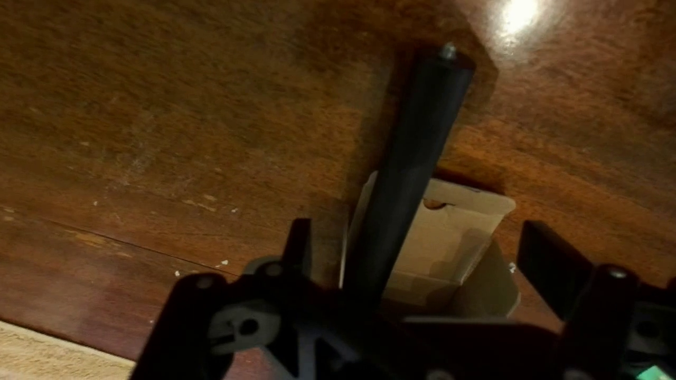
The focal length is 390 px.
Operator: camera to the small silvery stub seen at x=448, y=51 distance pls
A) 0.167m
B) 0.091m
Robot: A
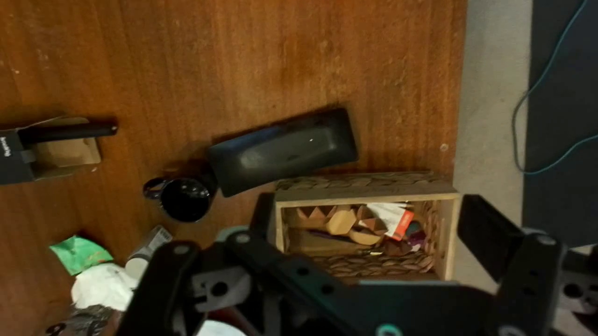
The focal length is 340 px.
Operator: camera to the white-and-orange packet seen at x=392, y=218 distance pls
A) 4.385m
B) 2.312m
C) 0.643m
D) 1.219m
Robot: C
